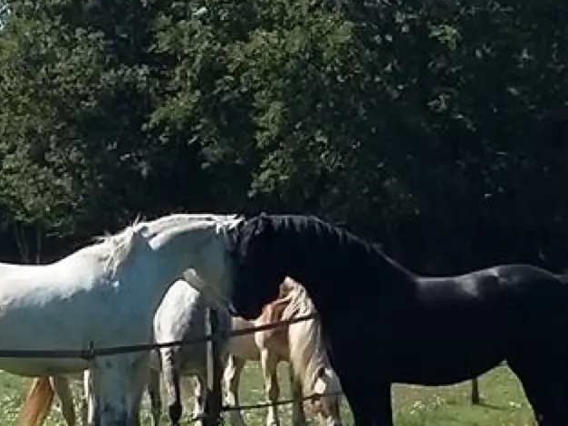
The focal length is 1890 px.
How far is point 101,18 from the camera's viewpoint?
179 feet

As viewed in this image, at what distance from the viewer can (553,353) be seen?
45.6 feet

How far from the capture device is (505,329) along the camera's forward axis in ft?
45.4

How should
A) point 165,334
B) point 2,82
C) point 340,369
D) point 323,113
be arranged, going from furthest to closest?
point 2,82 > point 323,113 > point 165,334 > point 340,369

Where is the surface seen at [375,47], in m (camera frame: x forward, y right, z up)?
(48.51, 2.34, 4.25)

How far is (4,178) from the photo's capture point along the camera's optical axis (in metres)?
55.7

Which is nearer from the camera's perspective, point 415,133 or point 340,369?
point 340,369

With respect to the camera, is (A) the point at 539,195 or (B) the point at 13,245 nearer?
(A) the point at 539,195

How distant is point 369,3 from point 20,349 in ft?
118

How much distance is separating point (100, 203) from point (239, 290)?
39.2m

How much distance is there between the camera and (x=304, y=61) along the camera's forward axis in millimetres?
47519

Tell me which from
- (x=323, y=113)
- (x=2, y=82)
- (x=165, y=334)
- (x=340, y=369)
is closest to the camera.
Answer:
(x=340, y=369)

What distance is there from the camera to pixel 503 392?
24177 millimetres

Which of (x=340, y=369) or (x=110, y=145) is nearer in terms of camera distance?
(x=340, y=369)

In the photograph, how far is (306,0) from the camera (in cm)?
4904

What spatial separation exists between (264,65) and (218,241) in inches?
1351

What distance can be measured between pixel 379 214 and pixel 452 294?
34239mm

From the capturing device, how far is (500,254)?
50.5 metres

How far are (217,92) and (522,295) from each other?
120 ft

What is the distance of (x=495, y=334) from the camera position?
13849mm

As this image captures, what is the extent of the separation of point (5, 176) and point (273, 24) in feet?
33.5

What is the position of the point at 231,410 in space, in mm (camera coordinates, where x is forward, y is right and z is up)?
(15834, -428, -1630)

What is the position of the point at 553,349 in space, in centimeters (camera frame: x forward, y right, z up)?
(1390, 199, -101)
